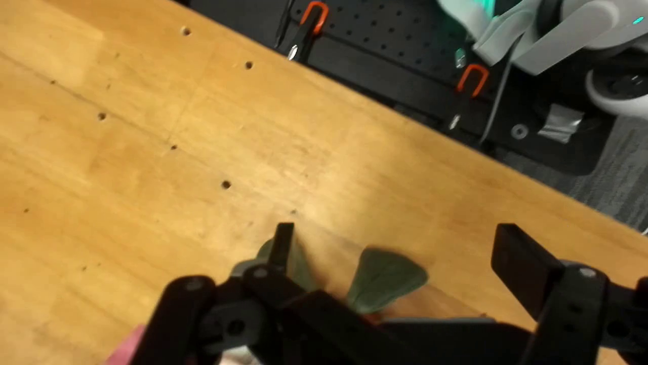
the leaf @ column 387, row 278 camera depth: 36.5 cm.
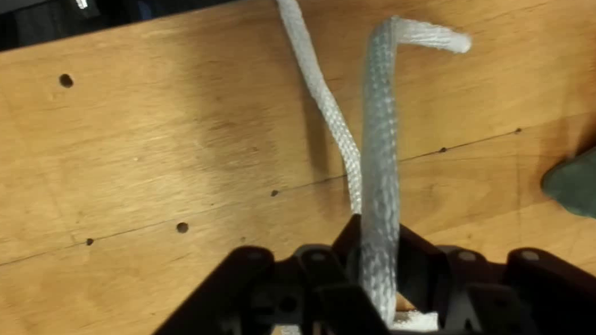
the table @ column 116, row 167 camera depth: 30.7 cm.
